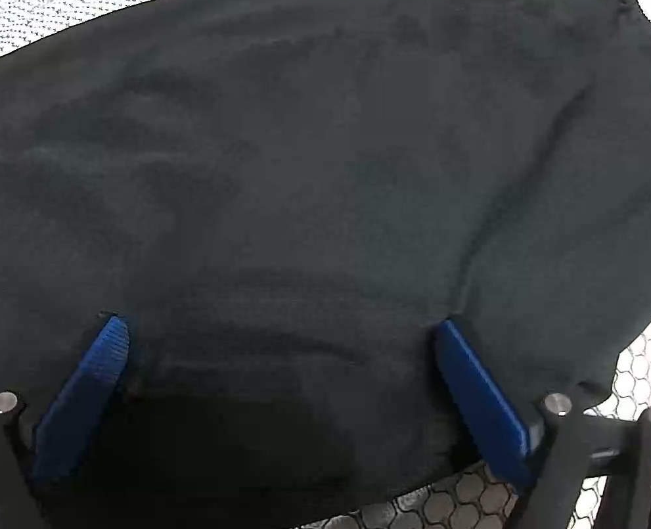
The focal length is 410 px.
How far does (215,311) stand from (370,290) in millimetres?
50

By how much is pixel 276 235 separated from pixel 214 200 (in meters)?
0.028

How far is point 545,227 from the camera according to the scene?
143mm

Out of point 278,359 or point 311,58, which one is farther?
point 311,58

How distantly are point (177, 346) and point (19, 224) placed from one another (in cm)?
9.1

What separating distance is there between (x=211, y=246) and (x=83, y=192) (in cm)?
6.3

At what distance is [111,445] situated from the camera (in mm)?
110

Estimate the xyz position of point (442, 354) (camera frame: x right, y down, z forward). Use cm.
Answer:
(3.7, 2.9, 12.2)

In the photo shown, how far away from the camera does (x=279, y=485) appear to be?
0.113m

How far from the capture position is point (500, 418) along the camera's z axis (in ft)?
0.282

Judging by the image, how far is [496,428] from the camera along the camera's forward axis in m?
0.088

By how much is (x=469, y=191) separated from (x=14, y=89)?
243mm

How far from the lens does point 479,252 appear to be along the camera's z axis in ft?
0.458

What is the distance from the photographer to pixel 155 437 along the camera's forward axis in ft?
0.375

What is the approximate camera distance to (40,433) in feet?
0.216

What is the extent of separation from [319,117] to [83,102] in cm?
11.7

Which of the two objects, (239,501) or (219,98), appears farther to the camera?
(219,98)

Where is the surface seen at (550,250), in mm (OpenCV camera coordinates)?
(87, -3, 140)

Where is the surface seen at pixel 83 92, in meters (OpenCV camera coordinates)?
(-0.121, -0.084, 0.164)

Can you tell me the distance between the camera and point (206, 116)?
159 millimetres
